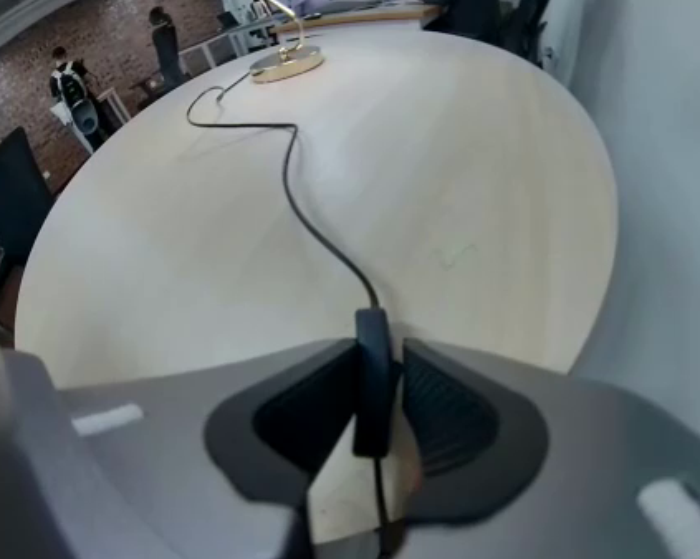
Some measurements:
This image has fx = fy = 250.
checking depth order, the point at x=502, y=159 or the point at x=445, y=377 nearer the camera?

That would be the point at x=445, y=377.

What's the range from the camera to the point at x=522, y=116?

Approximately 18.4 centimeters.

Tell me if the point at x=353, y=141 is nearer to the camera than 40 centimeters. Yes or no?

yes

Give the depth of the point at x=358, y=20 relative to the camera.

Depth: 68.3 centimeters.

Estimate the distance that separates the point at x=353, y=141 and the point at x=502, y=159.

Looks like 13.6 centimeters.

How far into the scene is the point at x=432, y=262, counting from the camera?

The camera is 13.9 centimeters from the point at x=432, y=262.

